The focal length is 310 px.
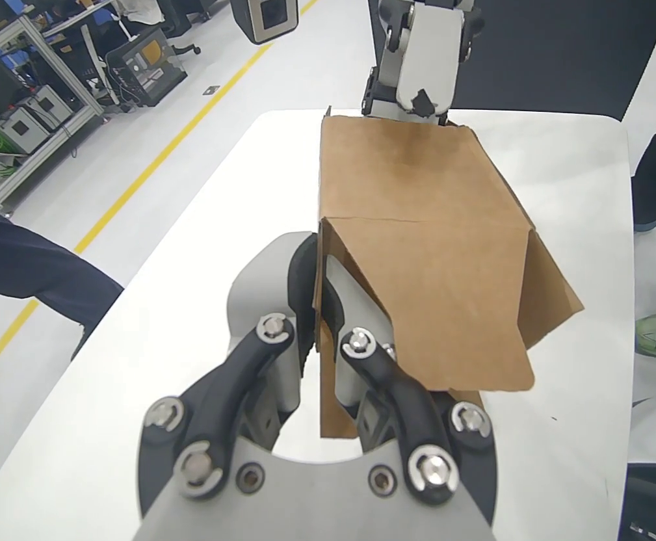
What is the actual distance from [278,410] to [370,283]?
0.05 meters

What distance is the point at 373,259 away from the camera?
113 mm

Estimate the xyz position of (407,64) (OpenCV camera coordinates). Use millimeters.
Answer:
(35, -90, 132)

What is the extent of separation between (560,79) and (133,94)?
284.7cm

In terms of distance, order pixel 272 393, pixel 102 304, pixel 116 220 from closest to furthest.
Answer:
pixel 272 393
pixel 102 304
pixel 116 220

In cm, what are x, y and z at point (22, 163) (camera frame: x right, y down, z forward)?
(-232.9, -81.2, 212.4)

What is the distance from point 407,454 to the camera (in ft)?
0.20

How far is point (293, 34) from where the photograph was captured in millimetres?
2445

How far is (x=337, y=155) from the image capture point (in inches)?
5.90

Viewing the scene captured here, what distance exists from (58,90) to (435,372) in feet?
11.46

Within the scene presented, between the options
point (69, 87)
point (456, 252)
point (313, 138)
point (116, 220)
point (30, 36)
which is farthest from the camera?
point (69, 87)

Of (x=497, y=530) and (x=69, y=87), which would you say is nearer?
(x=497, y=530)

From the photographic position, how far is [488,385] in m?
0.09

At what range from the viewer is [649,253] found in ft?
3.18

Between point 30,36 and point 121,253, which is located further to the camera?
point 30,36

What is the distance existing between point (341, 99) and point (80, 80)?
232.8 centimetres

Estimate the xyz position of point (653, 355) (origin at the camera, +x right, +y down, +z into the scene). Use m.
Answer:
(0.870, 0.228, 0.802)

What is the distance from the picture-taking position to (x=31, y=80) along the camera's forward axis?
2.45 metres

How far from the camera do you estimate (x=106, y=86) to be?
91.59 inches

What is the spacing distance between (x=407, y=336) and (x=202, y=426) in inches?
2.42

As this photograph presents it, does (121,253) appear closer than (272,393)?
No

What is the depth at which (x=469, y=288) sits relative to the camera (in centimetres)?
10.8

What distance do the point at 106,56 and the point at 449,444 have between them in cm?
316.8
